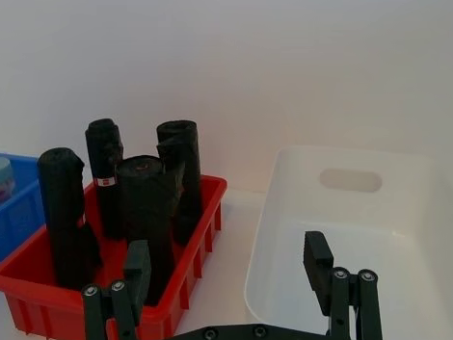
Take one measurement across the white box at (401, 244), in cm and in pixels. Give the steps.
Physical size ≈ 21.0 cm
Endpoints: (383, 335), (419, 157)
Apparent size = √((419 − 383)² + (335 − 157)²) = 182 px
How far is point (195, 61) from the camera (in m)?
0.565
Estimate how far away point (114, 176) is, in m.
0.468
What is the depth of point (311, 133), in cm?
55.7
